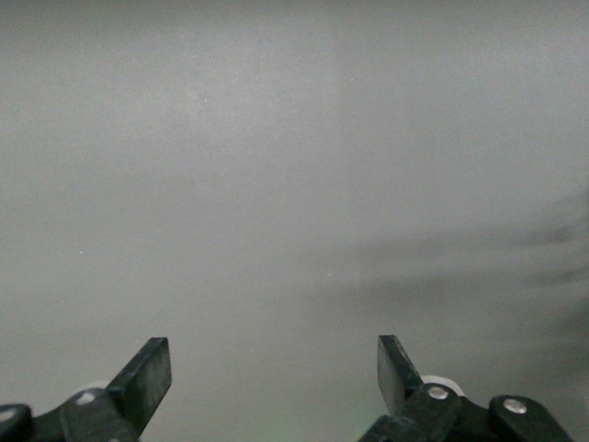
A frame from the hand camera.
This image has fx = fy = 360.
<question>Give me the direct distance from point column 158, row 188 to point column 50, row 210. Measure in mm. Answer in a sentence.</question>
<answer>The Euclidean distance from point column 158, row 188 to point column 50, row 210 measures 182 millimeters.</answer>
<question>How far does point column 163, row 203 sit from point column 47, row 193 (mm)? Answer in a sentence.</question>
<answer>Taking depth into account, point column 47, row 193 and point column 163, row 203 are 186 millimeters apart.</answer>
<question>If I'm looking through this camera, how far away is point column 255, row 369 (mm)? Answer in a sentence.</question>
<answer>The photo places point column 255, row 369 at a depth of 599 millimeters.</answer>
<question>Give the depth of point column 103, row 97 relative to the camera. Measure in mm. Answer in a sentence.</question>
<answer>From where the picture was taken, point column 103, row 97 is about 525 millimeters away.</answer>
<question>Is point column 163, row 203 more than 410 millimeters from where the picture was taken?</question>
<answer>yes</answer>
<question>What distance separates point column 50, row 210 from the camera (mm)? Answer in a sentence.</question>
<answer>Measured from the camera, point column 50, row 210 is 561 millimeters away.</answer>
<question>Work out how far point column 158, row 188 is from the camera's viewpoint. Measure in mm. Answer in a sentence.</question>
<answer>Looking through the camera, point column 158, row 188 is about 547 millimeters away.</answer>
